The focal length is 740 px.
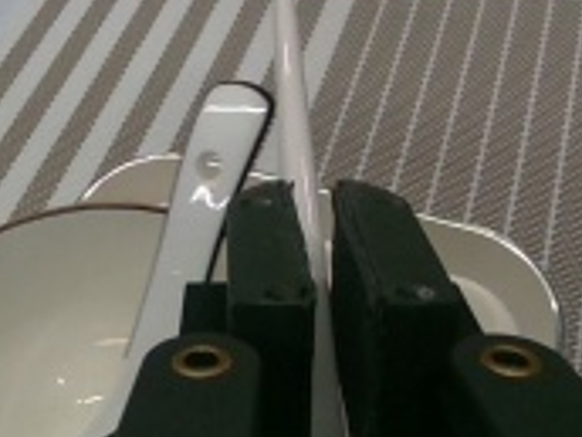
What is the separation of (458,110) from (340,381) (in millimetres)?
188

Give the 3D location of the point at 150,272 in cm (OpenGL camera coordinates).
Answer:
(-3.2, -1.2, -16.8)

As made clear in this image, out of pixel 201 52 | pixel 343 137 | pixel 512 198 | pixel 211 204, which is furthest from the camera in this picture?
pixel 201 52

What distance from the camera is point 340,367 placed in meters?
0.094

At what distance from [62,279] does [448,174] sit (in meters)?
0.135

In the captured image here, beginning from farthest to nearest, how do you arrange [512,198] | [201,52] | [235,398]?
[201,52], [512,198], [235,398]

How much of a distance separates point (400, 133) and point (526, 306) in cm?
8.0

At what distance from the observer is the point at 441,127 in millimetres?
261

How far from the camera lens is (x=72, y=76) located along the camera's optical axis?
29.5 cm

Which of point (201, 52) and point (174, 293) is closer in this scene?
point (174, 293)

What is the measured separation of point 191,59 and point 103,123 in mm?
44

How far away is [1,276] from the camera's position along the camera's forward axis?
171 millimetres

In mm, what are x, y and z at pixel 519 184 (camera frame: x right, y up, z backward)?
(75, 11, -246)

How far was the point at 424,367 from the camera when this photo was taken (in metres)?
0.077

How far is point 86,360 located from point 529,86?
182 millimetres

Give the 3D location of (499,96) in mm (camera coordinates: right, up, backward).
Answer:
(74, 44, -267)

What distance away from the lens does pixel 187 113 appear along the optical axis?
0.278 meters

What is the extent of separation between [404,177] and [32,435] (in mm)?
143

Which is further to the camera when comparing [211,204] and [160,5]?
[160,5]

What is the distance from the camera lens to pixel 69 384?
0.179 metres

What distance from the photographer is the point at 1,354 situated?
17.4 cm

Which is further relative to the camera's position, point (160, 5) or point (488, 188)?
point (160, 5)

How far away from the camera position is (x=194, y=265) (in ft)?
0.529
